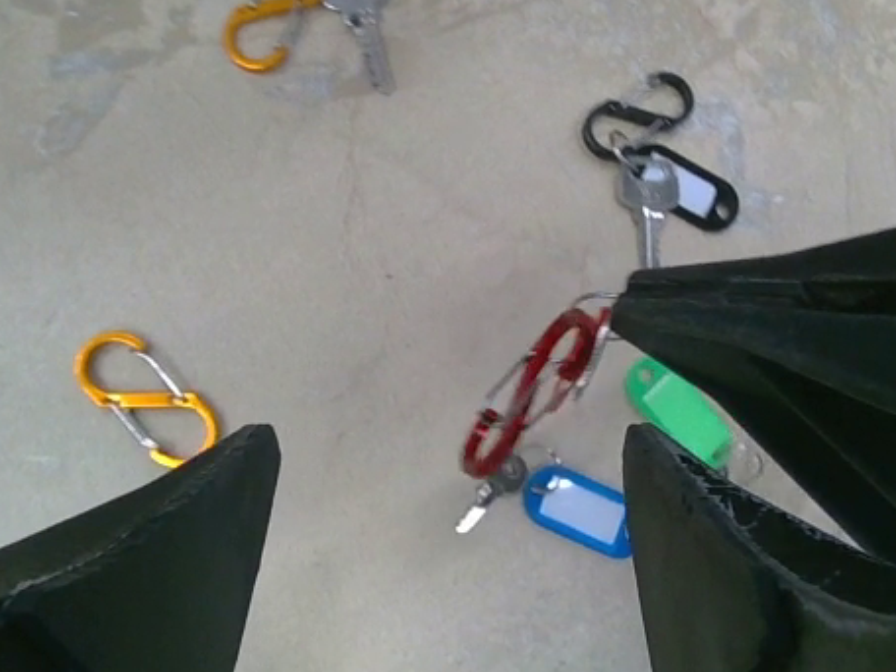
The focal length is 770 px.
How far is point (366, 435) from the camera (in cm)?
25.8
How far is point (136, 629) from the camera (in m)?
0.087
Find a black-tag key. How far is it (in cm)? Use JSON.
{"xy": [669, 193], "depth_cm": 29.5}
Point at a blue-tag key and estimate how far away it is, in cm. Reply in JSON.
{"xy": [576, 509], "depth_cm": 26.7}
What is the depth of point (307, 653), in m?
0.243
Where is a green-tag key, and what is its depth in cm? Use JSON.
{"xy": [674, 405], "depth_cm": 28.2}
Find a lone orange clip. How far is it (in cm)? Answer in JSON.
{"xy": [144, 397], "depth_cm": 23.9}
